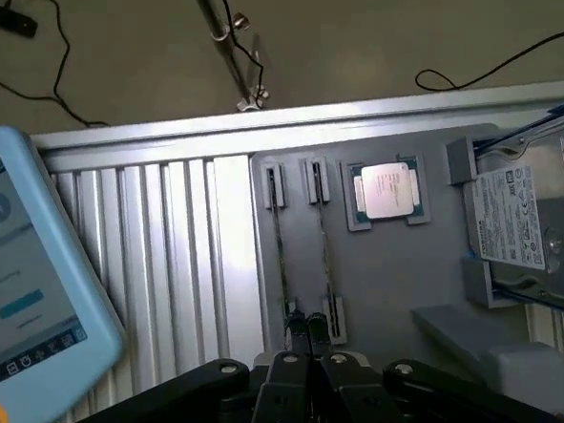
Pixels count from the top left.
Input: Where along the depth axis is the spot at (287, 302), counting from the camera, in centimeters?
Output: ~29.3 cm.
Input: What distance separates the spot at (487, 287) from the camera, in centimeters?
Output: ~26.7 cm.
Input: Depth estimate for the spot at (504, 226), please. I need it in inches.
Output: ~9.6 in.
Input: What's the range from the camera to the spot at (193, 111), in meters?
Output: ~1.212 m.
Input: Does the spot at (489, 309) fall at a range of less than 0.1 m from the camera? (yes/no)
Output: No.
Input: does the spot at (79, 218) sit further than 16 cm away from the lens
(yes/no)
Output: Yes.
